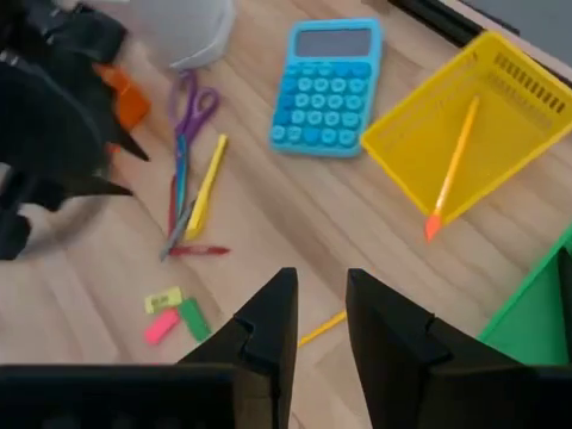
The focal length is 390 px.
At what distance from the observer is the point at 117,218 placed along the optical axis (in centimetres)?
52.4

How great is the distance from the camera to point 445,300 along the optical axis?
0.361m

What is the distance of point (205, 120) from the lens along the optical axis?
0.506 meters

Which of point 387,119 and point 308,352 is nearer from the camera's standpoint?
point 387,119

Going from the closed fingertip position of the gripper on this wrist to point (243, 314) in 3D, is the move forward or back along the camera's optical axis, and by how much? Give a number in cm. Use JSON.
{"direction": "back", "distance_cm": 3.3}

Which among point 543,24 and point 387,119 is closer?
point 387,119

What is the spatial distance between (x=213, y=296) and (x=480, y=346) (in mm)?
407

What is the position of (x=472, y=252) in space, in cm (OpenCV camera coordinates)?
(17.6, 3.5, 36.2)

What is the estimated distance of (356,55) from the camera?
42.6 centimetres

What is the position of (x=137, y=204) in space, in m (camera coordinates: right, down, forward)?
(-0.198, -0.013, 0.517)

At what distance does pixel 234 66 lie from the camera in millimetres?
510

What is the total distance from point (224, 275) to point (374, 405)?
14.80 inches

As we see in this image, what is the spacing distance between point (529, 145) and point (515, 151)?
13mm

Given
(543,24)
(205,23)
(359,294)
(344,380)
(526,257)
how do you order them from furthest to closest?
(543,24) → (205,23) → (344,380) → (526,257) → (359,294)

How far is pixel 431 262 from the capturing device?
1.223 ft

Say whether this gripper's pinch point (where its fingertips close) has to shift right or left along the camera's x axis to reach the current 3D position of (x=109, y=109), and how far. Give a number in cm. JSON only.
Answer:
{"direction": "left", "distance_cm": 14.6}

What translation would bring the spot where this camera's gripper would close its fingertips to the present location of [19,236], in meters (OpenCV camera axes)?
(-0.193, -0.005, 0.154)

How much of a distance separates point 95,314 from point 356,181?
0.374 m

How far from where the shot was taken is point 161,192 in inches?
19.92

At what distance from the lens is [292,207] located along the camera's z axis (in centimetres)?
43.7

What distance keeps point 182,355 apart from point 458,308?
303 mm

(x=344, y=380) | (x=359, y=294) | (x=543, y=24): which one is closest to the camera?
(x=359, y=294)

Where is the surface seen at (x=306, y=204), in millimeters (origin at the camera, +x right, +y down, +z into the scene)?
(23, -11, 432)

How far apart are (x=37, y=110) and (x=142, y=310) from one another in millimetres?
325

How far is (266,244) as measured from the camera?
0.438m

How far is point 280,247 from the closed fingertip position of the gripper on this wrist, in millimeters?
324

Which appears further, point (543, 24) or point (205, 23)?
point (543, 24)
